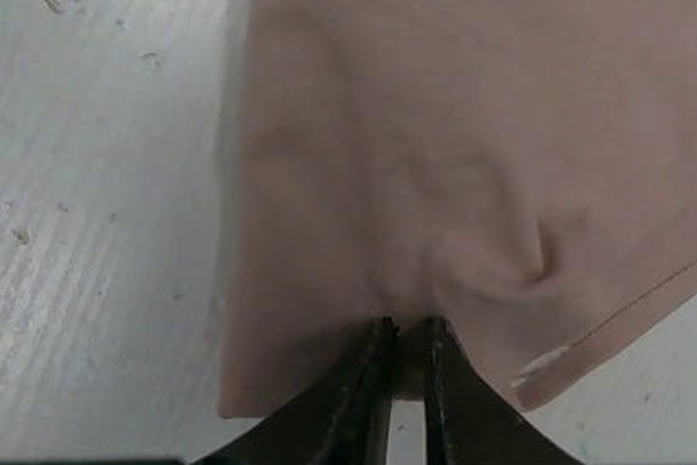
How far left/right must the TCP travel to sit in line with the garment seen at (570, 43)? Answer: right 3.6 centimetres
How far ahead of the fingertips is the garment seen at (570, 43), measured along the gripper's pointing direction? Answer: approx. 4.6 centimetres
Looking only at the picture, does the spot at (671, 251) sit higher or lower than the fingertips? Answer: higher
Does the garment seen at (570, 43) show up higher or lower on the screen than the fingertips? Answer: higher
